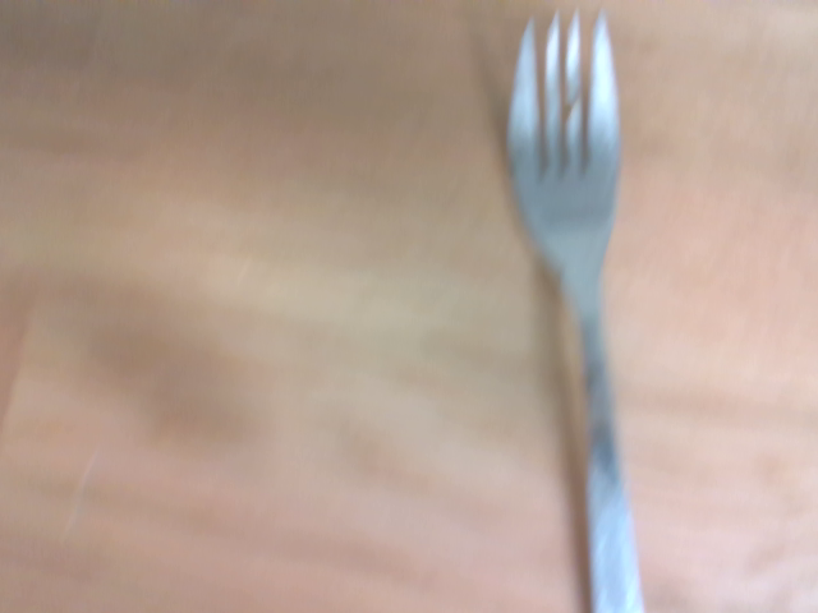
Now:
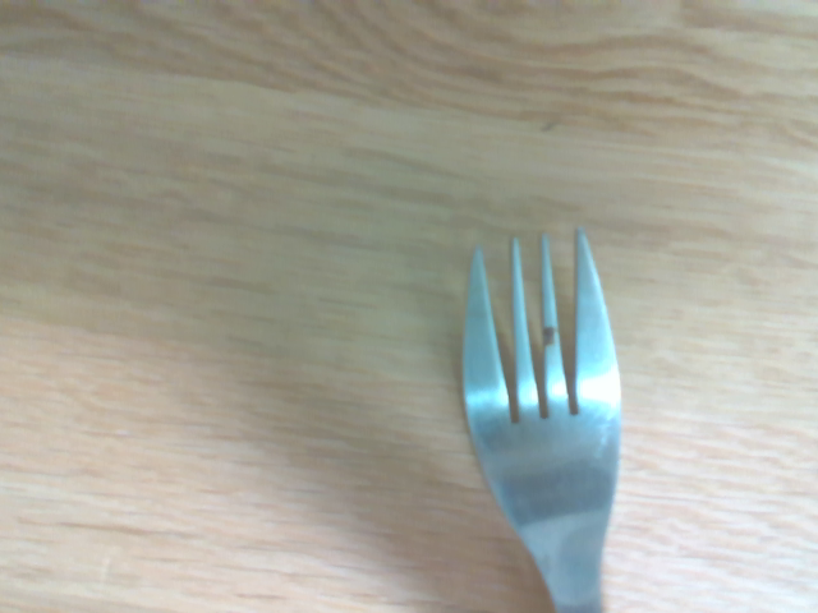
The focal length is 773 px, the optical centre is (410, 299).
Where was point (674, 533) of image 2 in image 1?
[649, 265]
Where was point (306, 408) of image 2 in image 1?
[394, 165]
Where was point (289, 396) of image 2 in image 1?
[383, 157]
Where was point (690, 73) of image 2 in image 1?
out of view
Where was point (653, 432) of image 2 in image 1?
[638, 193]
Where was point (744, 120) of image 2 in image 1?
out of view
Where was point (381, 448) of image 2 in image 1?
[446, 197]
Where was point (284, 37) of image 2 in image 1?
out of view
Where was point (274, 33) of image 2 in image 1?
out of view
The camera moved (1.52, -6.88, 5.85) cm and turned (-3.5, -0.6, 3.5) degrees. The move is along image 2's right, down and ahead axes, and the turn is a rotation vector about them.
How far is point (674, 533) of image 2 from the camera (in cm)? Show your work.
Same point in image 1: (649, 265)
Lens distortion: small
Without the rotation = (649, 265) rotated by (3.5, 0.6, -3.5) degrees = (655, 202)
Parallax in y = 202 - 533 = -331 px
Pixels from centre = 202 - 299 = -97 px
Depth = (focal length * move down - pixels from centre * move ahead) / parallax = (773 * (-6.88) - (-97) * 5.85) / (-331) = (-5318.24 - (-567.45)) / (-331) = -4750.79 / (-331) = 14.4 cm
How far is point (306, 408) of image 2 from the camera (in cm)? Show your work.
Same point in image 1: (394, 165)
Lens distortion: small
Without the rotation = (394, 165) rotated by (3.5, 0.6, -3.5) degrees = (392, 117)
Parallax in y = 117 - 408 = -291 px
Pixels from centre = 117 - 299 = -182 px
Depth = (focal length * move down - pixels from centre * move ahead) / parallax = (773 * (-6.88) - (-182) * 5.85) / (-291) = (-5318.24 - (-1064.7)) / (-291) = -4253.54 / (-291) = 14.6 cm
